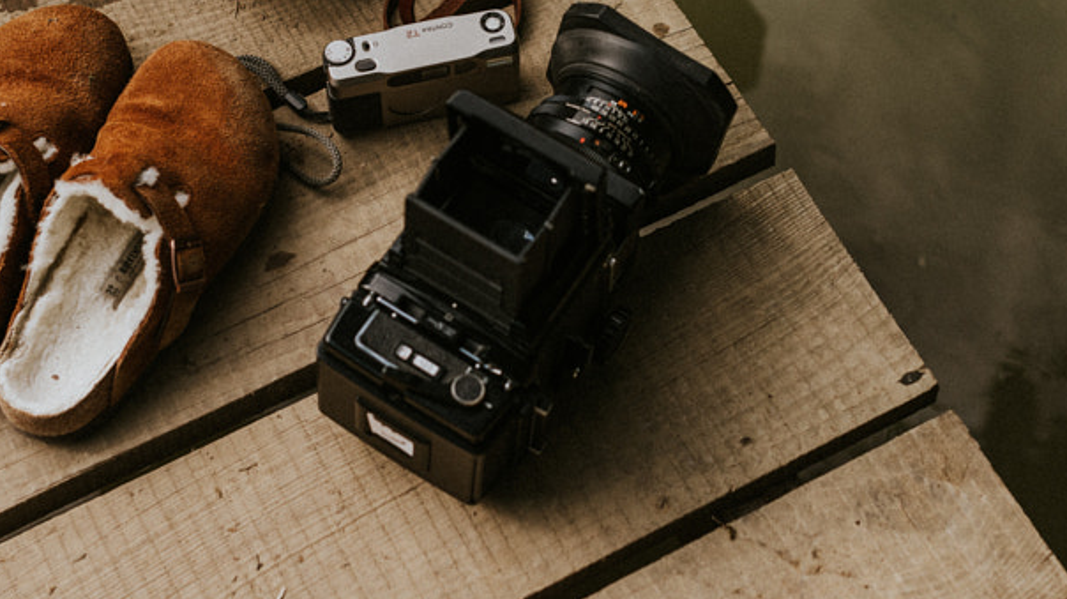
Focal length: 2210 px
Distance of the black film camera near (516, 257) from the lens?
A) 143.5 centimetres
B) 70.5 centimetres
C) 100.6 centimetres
C

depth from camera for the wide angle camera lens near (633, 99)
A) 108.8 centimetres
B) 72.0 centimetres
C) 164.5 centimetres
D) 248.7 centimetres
A

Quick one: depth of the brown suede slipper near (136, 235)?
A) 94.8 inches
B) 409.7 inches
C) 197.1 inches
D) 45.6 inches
D

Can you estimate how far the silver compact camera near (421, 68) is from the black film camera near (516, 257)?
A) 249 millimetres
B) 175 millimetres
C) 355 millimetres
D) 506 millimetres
B

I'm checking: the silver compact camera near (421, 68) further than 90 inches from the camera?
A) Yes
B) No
B

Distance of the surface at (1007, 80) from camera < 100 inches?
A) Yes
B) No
A

